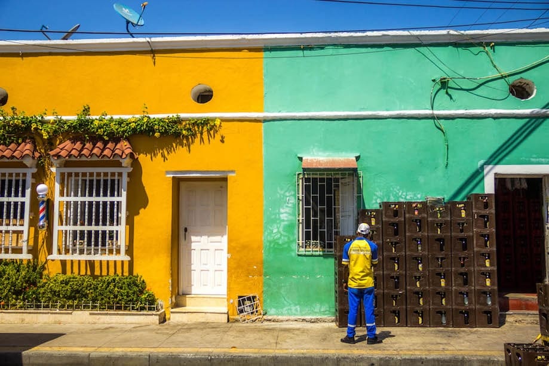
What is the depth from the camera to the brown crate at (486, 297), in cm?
783.6
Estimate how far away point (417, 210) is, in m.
8.016
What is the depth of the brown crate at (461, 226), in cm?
798.0
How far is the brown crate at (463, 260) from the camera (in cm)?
791.8
